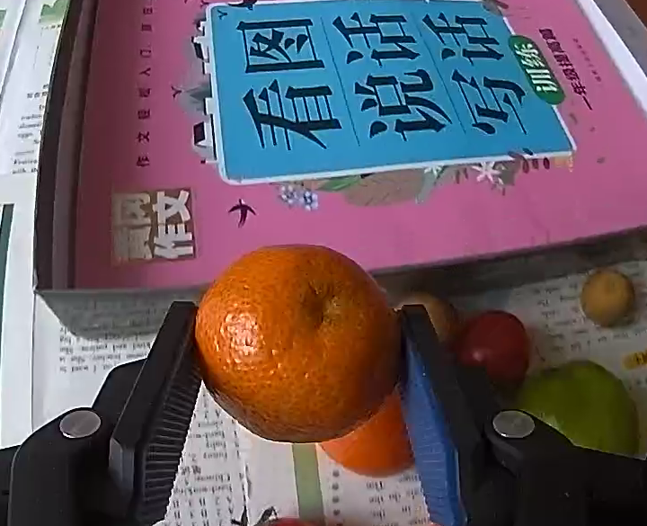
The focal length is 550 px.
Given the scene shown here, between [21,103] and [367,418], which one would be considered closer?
[367,418]

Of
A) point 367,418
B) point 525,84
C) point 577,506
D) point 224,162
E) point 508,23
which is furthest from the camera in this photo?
point 508,23

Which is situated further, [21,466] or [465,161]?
[465,161]

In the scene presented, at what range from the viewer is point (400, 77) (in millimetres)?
251

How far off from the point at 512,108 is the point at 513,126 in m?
0.012

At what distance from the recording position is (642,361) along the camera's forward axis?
0.692ft

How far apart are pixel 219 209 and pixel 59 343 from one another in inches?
3.15

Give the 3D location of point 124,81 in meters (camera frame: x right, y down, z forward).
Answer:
(-0.090, -0.080, 0.230)

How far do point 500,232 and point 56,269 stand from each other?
0.560ft

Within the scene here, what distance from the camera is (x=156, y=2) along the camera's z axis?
256 millimetres

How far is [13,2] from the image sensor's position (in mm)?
264

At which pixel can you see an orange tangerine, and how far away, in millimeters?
(297,341), 100 millimeters

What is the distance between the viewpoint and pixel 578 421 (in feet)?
0.528

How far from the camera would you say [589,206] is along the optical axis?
9.19 inches

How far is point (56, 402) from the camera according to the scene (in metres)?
0.176

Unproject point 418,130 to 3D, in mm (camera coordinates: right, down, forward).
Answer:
(42, -58, 238)

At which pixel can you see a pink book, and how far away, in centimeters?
(360, 101), 24.2 centimeters

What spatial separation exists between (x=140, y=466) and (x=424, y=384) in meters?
0.047

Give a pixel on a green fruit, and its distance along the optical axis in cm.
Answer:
[580,406], 16.3 cm

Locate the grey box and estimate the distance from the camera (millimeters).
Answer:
(64, 101), 200 millimeters

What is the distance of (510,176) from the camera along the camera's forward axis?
23.4 centimetres
